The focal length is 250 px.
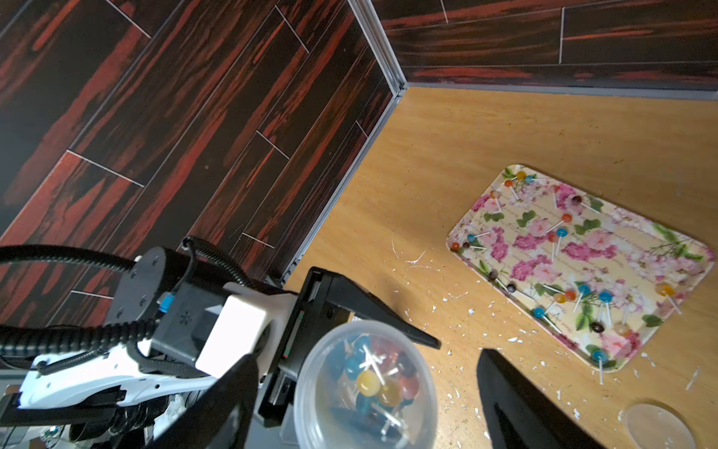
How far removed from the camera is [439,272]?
51.3 cm

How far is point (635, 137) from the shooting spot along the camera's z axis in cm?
43.1

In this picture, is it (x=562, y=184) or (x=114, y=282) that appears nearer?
(x=562, y=184)

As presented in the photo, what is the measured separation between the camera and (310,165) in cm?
74.8

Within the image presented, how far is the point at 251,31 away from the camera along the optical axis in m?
0.537

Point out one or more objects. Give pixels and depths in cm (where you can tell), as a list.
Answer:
- candies (369,380)
- flower-print tray (641,271): 36.0 cm

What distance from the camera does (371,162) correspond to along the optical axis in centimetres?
74.9

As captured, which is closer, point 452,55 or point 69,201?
point 69,201

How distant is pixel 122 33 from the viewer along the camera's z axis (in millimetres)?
417

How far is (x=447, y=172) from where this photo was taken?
1.963 ft

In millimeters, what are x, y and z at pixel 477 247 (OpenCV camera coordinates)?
(221, 45, 489)

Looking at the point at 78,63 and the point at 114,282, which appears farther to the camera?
the point at 114,282

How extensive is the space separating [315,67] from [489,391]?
736 millimetres

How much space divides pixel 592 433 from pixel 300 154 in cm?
75.4

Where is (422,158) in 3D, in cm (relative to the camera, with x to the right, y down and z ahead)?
(15.2, -15.5, 65.6)

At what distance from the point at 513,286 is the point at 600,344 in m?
0.124

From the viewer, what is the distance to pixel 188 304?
12.5cm

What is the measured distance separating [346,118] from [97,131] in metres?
0.554
